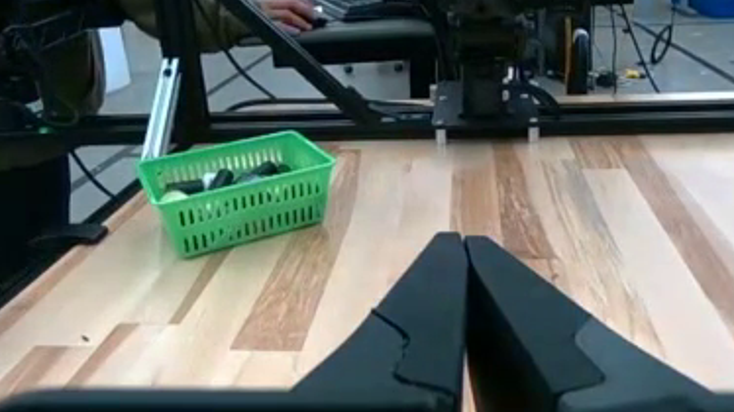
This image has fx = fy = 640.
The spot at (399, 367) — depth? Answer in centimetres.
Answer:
The spot at (399, 367) lies at roughly 6.2 centimeters from the camera.
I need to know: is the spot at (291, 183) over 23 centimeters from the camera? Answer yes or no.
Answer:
yes
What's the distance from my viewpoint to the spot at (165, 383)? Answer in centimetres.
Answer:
Looking through the camera, the spot at (165, 383) is about 38.8 centimeters away.
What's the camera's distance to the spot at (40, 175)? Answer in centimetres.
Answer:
The camera sees the spot at (40, 175) at a depth of 90.2 centimeters.
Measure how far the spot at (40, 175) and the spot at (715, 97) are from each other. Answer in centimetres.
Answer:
The vector from the spot at (40, 175) to the spot at (715, 97) has a length of 91.3 centimeters.
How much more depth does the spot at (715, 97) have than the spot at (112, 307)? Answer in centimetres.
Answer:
Seen from the camera, the spot at (715, 97) lies further off than the spot at (112, 307) by about 30.9 centimeters.
